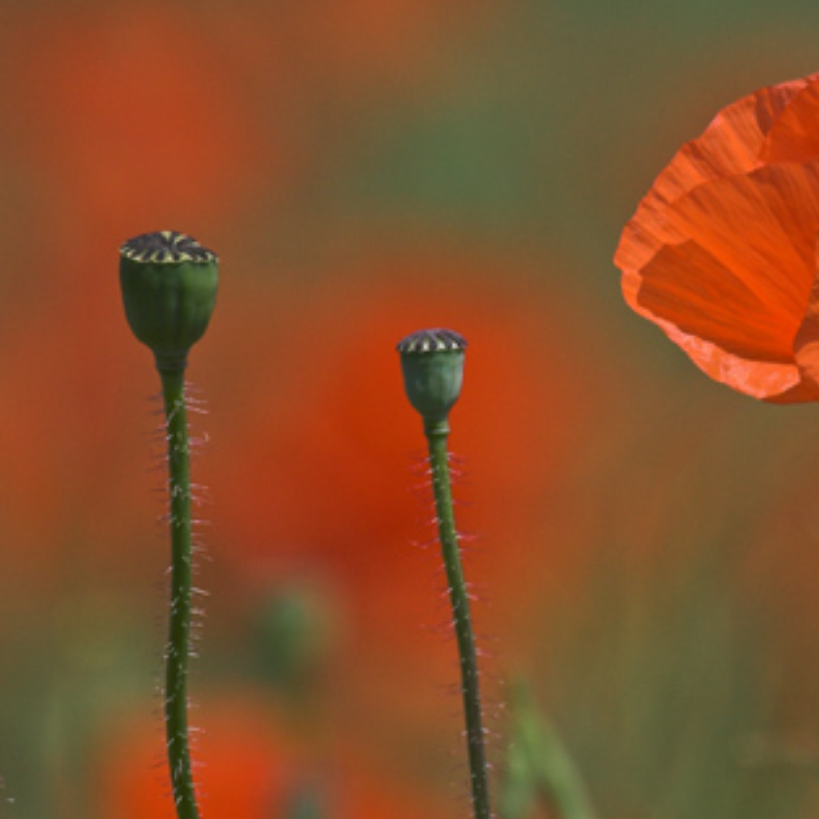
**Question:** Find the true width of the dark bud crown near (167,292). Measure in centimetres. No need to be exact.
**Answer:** 1 centimetre.

